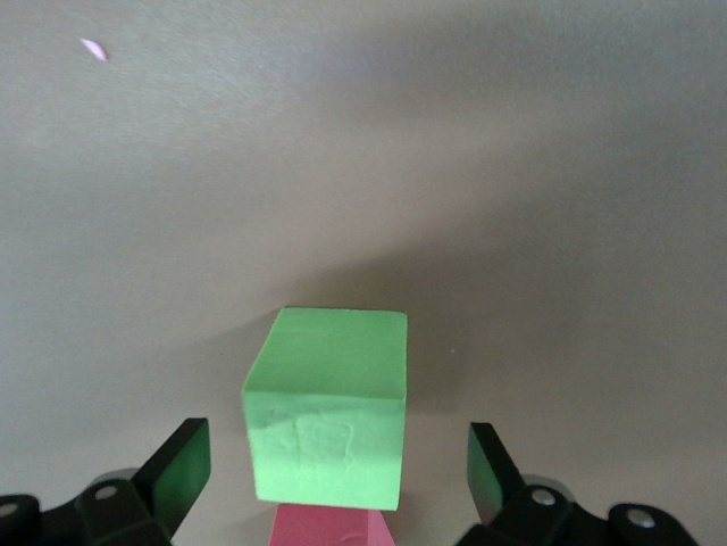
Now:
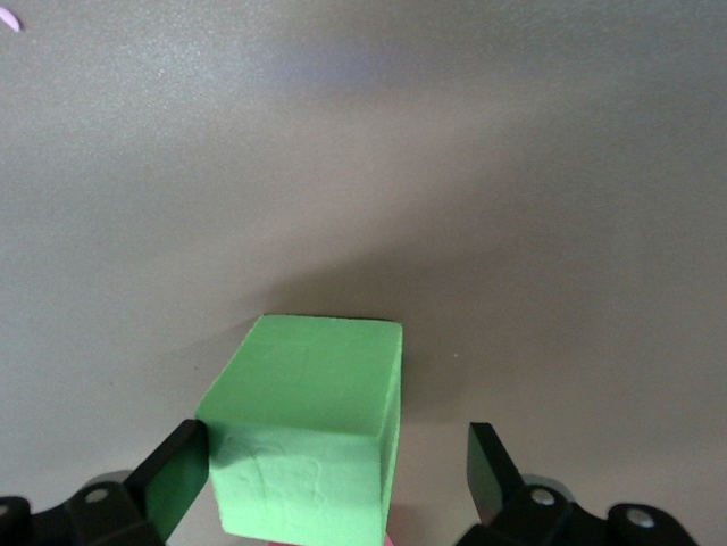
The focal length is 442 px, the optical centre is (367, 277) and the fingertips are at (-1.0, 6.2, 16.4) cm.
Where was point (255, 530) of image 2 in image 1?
[286, 494]
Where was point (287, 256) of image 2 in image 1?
[310, 256]
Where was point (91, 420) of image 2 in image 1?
[123, 398]
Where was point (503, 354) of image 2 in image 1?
[496, 351]
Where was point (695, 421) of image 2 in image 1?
[678, 422]
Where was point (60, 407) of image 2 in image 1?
[96, 385]
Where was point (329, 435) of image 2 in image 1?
[362, 400]
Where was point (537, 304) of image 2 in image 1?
[527, 307]
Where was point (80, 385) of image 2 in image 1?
[116, 365]
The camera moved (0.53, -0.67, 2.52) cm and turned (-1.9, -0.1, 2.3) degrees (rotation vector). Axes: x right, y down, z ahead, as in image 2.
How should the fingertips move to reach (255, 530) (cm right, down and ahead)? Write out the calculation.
Same point in image 1: (286, 494)
Lens distortion: small
Without the rotation = (286, 494) rotated by (1.9, 0.1, -2.3) degrees = (296, 479)
Shift in y = 479 − 530 = -51 px
Pixels from centre = 479 − 277 = 202 px
Depth = (focal length × move down − pixels from centre × move ahead) / shift = (442 × (-0.67) − 202 × 2.52) / (-51) = (-296.14 − 509.04) / (-51) = -805.18 / (-51) = 15.8 cm
Right of the camera = (x − centre x) × depth / focal length = (255 − 367) × 15.8 / 442 = -4.0 cm
Down from the camera = (y − centre y) × depth / focal length = (530 − 277) × 15.8 / 442 = 9.0 cm
From the fingertips = (right, down, depth) − fingertips = (-4.0, 9.0, 15.8) − (-1.0, 6.2, 16.4) = (-3.0, 2.8, -0.6) cm
If I closed now, would that point be between the fingertips? no
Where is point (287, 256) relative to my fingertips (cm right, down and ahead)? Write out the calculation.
Same point in image 1: (310, 256)
Lens distortion: small
Without the rotation = (310, 256) rotated by (1.9, 0.1, -2.3) degrees = (310, 244)
Shift in x = 310 − 287 = 23 px
Pixels from centre = 310 − 367 = -57 px
Depth = (focal length × move right − pixels from centre × move ahead) / shift = (442 × 0.53 − (-57) × 2.52) / 23 = (234.26 − (-143.64)) / 23 = 377.9 / 23 = 16.4 cm
Right of the camera = (x − centre x) × depth / focal length = (287 − 367) × 16.4 / 442 = -3.0 cm
Down from the camera = (y − centre y) × depth / focal length = (256 − 277) × 16.4 / 442 = -0.8 cm
From the fingertips = (right, down, depth) − fingertips = (-3.0, -0.8, 16.4) − (-1.0, 6.2, 16.4) = (-2.0, -7.0, 0.0) cm
If I closed now, would that point be between the fingertips? no
